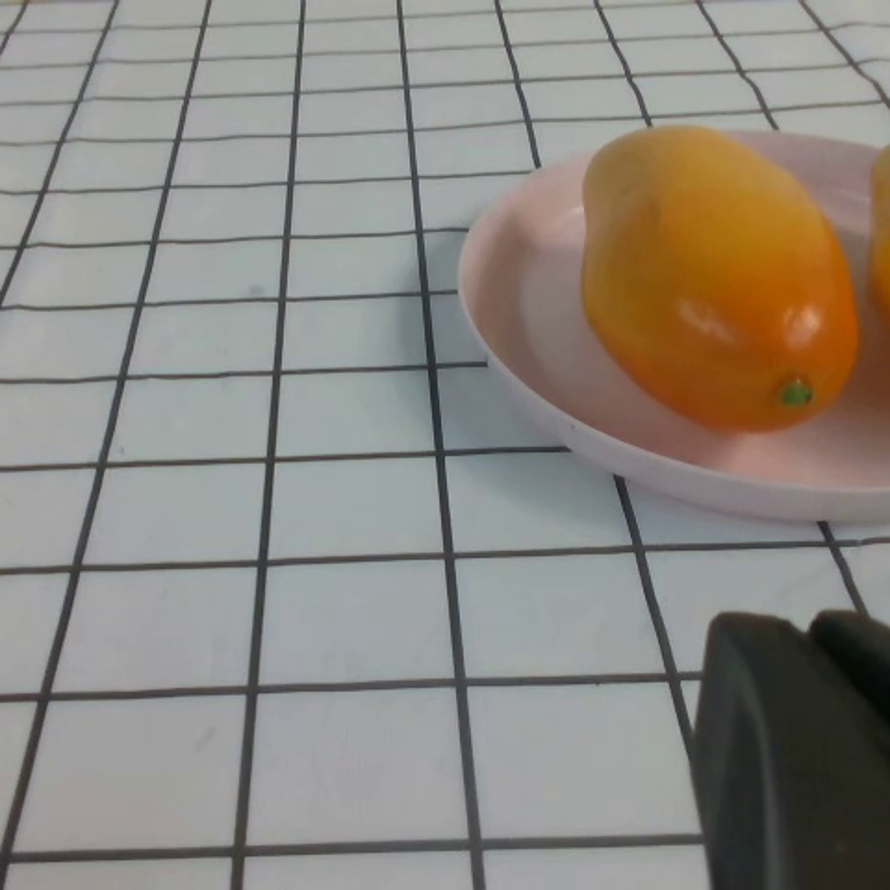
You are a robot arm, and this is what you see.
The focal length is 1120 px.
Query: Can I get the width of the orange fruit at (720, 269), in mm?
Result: 70 millimeters.
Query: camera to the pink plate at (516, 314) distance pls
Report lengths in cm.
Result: 36.2 centimeters.
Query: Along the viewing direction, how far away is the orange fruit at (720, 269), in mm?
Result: 284 millimeters.
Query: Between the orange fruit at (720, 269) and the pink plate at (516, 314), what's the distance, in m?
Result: 0.088 meters.
